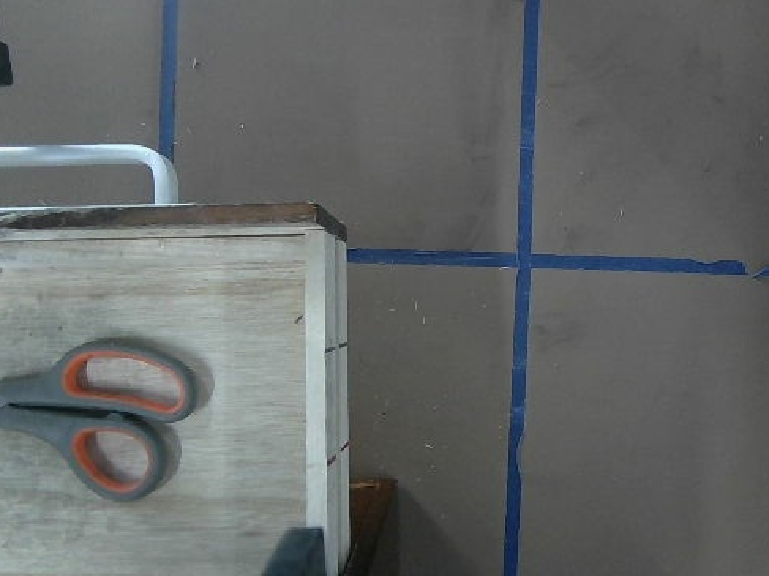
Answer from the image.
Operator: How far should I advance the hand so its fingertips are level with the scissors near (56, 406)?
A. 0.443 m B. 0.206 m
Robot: B.
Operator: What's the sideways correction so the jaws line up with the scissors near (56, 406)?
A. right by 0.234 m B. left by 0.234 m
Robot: B.
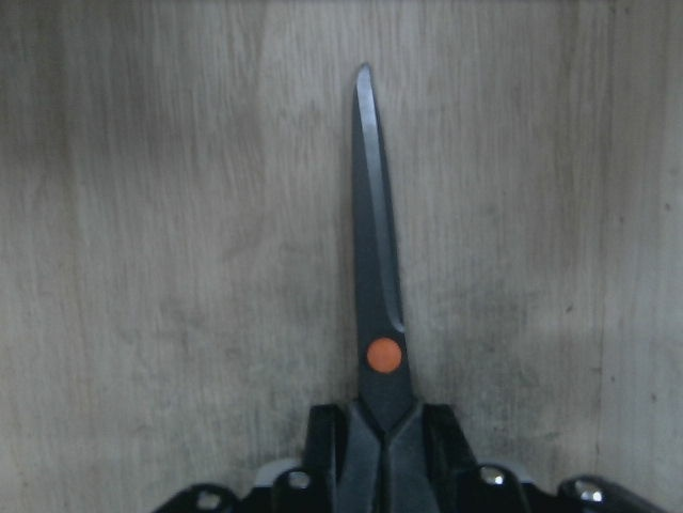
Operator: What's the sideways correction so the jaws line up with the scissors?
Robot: Right by 0.002 m.
